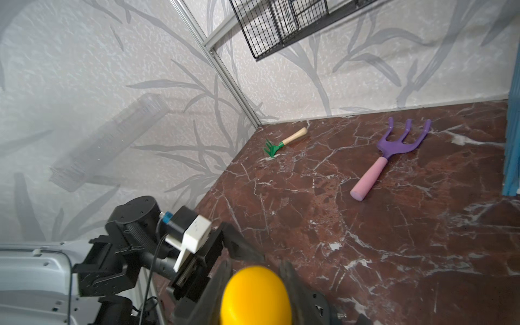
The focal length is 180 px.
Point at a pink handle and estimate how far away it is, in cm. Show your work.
Position in the image: (365, 183)
Edges: (354, 198), (385, 158)
Span in the image = sqrt((385 - 354)^2 + (198 - 158)^2) = 51 px
Actual span: about 10.5 cm
Distance from the camera = focal length * actual span / span in the image = 180 * 10.5 / 51 = 37.1 cm
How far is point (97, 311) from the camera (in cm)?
34.9
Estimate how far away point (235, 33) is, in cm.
64.9
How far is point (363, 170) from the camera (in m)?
0.410
